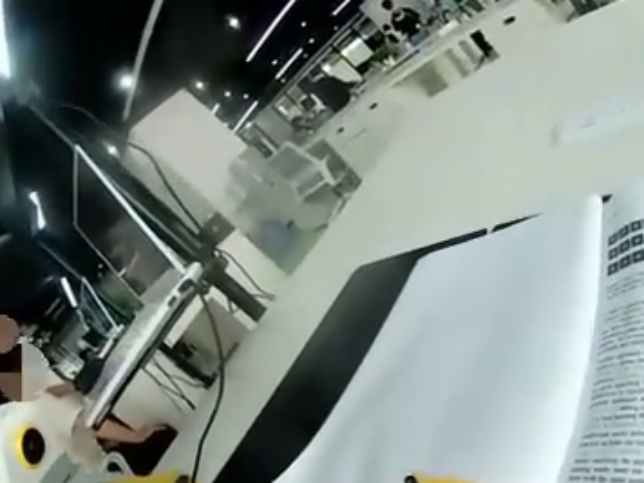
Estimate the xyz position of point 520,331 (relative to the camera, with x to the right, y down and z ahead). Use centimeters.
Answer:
(11.0, 4.5, 18.6)

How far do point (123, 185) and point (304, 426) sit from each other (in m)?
0.392

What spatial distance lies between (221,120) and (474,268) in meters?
4.927

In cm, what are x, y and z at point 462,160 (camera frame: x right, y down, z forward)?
(18.2, -11.2, 47.1)

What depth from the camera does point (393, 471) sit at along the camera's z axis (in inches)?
6.83

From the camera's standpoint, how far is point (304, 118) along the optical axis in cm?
468.6

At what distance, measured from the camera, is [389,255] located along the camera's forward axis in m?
0.410

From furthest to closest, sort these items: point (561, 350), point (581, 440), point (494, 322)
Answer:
1. point (494, 322)
2. point (561, 350)
3. point (581, 440)

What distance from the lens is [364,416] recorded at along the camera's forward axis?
9.09 inches

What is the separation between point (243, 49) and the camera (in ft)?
15.643

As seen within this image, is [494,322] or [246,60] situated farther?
[246,60]

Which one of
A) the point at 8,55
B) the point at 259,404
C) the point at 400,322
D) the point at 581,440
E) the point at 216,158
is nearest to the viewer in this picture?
the point at 581,440

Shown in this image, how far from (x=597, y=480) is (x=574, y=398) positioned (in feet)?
0.134

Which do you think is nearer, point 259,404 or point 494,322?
point 494,322

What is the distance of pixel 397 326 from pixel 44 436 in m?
0.265

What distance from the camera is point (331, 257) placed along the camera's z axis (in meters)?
0.554

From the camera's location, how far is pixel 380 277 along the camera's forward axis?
38.6 cm

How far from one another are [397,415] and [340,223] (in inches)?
18.61

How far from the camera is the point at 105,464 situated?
1146 mm

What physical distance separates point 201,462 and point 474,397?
307 millimetres

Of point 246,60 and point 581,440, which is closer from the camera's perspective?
point 581,440

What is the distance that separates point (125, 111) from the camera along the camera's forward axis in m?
3.948

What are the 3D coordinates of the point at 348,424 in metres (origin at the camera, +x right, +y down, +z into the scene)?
(0.020, 0.122, 0.238)
